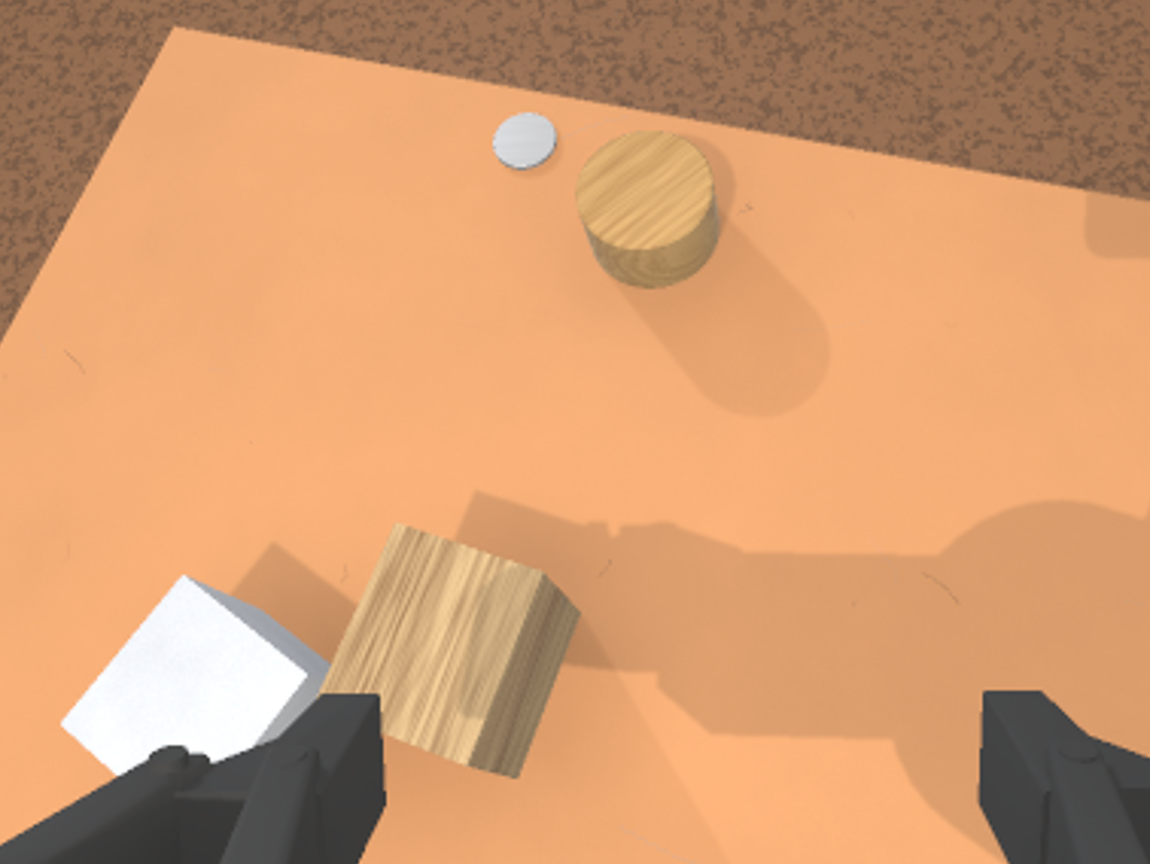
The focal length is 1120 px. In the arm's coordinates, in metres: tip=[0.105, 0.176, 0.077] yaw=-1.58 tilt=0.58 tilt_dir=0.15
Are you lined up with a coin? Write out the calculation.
Coin: at (524, 141)
Going straight down, the gripper lands at: (733, 793)
Error right in the picture ≈ -0.062 m
Error up in the picture ≈ 0.199 m
Picture right, in the arm's axes = (cos(yaw), sin(yaw)) = (cos(-1.58), sin(-1.58)) = (-0.009, -1.000)
Picture up, in the arm's axes = (-sin(yaw), cos(yaw)) = (1.000, -0.009)
Move = error right × picture right + error up × picture up = -0.062 × (-0.009, -1.000) + 0.199 × (1.000, -0.009) = (0.200, 0.060) m
New position = tip + move = (0.105, 0.176) + (0.200, 0.060) = (0.305, 0.236) m
Distance to move = √(0.200² + 0.060²) = 0.209 m
Lined up (within 0.02 m)? 0.209 ≥ 0.02, so no
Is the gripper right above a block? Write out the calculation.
Block: at (454, 649)
Going straight down, the gripper lands at: (733, 793)
Error right in the picture ≈ -0.059 m
Error up in the picture ≈ 0.029 m
Picture right, in the arm's axes = (cos(yaw), sin(yaw)) = (cos(-1.58), sin(-1.58)) = (-0.009, -1.000)
Picture up, in the arm's axes = (-sin(yaw), cos(yaw)) = (1.000, -0.009)
Move = error right × picture right + error up × picture up = -0.059 × (-0.009, -1.000) + 0.029 × (1.000, -0.009) = (0.030, 0.059) m
New position = tip + move = (0.105, 0.176) + (0.030, 0.059) = (0.135, 0.235) m
Distance to move = √(0.030² + 0.059²) = 0.066 m
Lined up (within 0.02 m)? 0.066 ≥ 0.02, so no
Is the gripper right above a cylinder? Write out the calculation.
Cylinder: at (649, 208)
Going straight down, the gripper lands at: (733, 793)
Error right in the picture ≈ -0.018 m
Error up in the picture ≈ 0.157 m
Picture right, in the arm's axes = (cos(yaw), sin(yaw)) = (cos(-1.58), sin(-1.58)) = (-0.009, -1.000)
Picture up, in the arm's axes = (-sin(yaw), cos(yaw)) = (1.000, -0.009)
Move = error right × picture right + error up × picture up = -0.018 × (-0.009, -1.000) + 0.157 × (1.000, -0.009) = (0.157, 0.017) m
New position = tip + move = (0.105, 0.176) + (0.157, 0.017) = (0.262, 0.193) m
Distance to move = √(0.157² + 0.017²) = 0.158 m
Lined up (within 0.02 m)? 0.158 ≥ 0.02, so no
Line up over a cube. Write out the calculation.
Cube: at (196, 682)
Going straight down, the gripper lands at: (733, 793)
Error right in the picture ≈ -0.123 m
Error up in the picture ≈ 0.024 m
Picture right, in the arm's axes = (cos(yaw), sin(yaw)) = (cos(-1.58), sin(-1.58)) = (-0.009, -1.000)
Picture up, in the arm's axes = (-sin(yaw), cos(yaw)) = (1.000, -0.009)
Move = error right × picture right + error up × picture up = -0.123 × (-0.009, -1.000) + 0.024 × (1.000, -0.009) = (0.025, 0.123) m
New position = tip + move = (0.105, 0.176) + (0.025, 0.123) = (0.130, 0.299) m
Distance to move = √(0.025² + 0.123²) = 0.126 m
Lined up before moving (within 0.02 m)? 0.126 ≥ 0.02, so no
